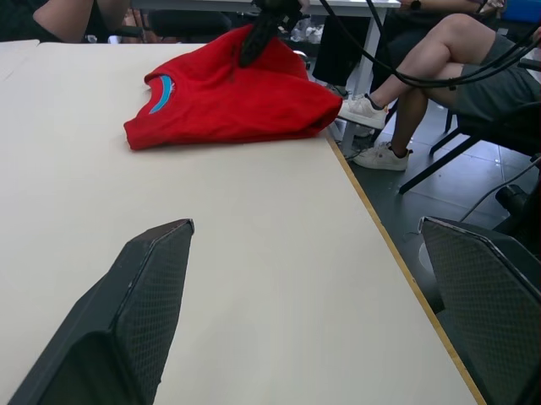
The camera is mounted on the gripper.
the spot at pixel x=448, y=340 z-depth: 181 mm
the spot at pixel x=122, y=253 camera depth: 72 mm
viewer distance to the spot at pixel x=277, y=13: 398 mm
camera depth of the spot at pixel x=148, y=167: 295 mm
